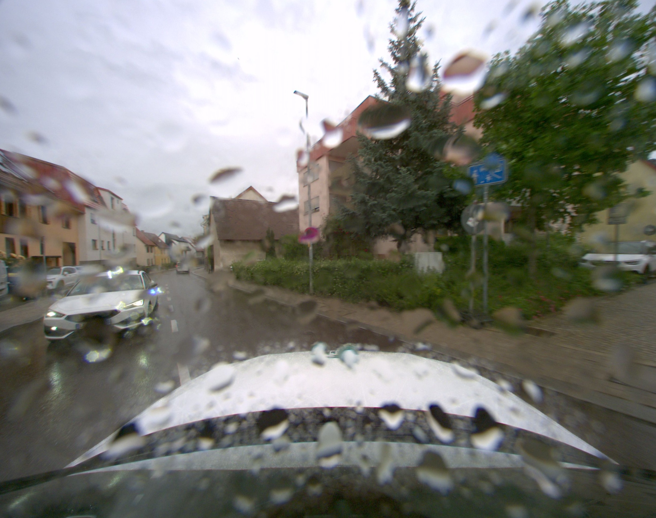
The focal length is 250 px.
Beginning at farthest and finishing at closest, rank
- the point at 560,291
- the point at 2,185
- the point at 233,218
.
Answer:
the point at 233,218 → the point at 2,185 → the point at 560,291

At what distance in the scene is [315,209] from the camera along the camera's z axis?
889 inches

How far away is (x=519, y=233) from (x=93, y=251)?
3938 cm

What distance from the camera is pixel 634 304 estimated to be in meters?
5.95

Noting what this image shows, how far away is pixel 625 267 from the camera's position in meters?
8.88

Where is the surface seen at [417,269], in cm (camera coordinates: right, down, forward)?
(252, 35, 730)

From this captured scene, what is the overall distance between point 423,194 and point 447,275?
8.85ft

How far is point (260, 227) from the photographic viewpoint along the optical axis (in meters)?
30.3

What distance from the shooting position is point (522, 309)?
4.99 m

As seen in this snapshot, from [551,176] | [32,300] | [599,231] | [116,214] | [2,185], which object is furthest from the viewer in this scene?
[116,214]

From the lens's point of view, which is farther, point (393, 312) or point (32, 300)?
point (32, 300)

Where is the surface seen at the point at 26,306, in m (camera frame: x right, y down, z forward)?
(-12.83, 2.02, 10.29)

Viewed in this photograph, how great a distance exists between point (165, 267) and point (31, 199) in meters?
46.1

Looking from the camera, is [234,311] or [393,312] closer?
[393,312]

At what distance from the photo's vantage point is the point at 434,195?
7881mm

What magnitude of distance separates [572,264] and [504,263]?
5.42 metres

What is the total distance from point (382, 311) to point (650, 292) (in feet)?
26.4

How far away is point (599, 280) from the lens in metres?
7.23

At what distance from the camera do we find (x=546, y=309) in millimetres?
5304

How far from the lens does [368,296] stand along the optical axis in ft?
25.8

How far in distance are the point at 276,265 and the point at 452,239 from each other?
31.8 ft

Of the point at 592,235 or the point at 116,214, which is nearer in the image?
the point at 592,235

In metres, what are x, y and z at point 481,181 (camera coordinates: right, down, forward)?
(3.09, -1.56, 5.09)
